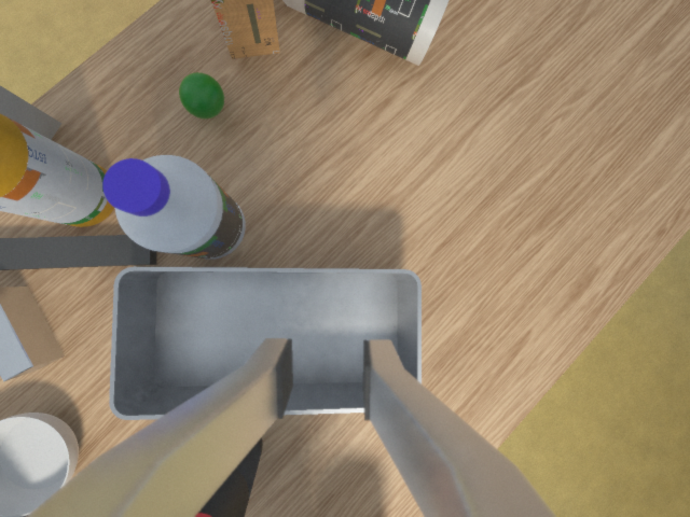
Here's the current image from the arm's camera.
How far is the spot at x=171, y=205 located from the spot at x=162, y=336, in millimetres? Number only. 173
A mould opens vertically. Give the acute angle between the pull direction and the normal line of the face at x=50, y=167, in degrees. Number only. 90
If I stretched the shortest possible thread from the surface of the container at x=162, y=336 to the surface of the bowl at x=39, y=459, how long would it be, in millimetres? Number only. 69
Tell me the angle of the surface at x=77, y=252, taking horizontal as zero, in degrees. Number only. 0
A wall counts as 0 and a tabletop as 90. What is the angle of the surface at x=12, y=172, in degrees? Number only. 0
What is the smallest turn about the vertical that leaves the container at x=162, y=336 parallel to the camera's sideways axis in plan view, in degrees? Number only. 0
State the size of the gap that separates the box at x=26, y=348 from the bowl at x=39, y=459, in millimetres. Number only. 31
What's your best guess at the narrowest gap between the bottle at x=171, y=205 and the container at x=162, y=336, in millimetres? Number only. 9
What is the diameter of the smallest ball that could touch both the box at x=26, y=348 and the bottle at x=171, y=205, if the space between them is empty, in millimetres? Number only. 138
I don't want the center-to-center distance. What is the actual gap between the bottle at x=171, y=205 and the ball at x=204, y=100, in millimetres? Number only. 67
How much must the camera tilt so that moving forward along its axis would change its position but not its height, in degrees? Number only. 83
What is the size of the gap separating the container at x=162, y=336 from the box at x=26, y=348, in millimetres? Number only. 77
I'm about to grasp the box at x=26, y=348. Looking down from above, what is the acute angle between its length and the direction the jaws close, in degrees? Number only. 61
